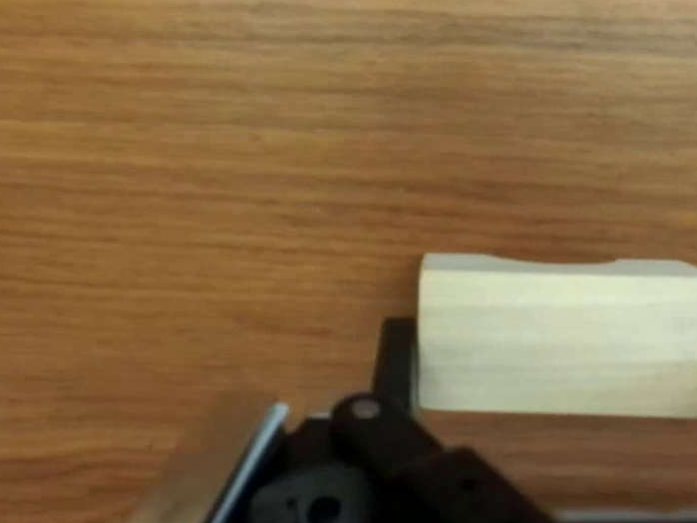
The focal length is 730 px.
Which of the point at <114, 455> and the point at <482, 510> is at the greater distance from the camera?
the point at <114, 455>
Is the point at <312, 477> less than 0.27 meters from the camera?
yes
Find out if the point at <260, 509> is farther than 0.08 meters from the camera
yes
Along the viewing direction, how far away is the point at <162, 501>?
0.100 meters
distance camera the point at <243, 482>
0.103 meters
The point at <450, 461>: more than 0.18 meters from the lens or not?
no
